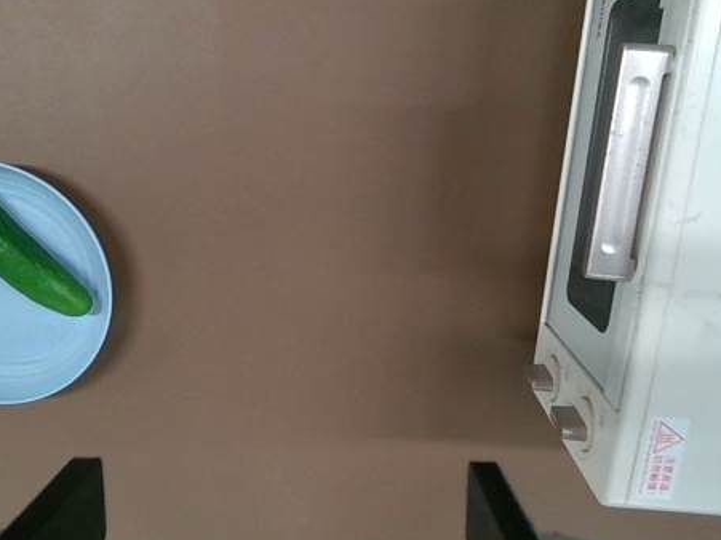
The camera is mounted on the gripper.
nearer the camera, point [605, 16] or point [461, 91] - Point [605, 16].
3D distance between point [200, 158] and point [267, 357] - 8 inches.
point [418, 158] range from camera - 21 inches.
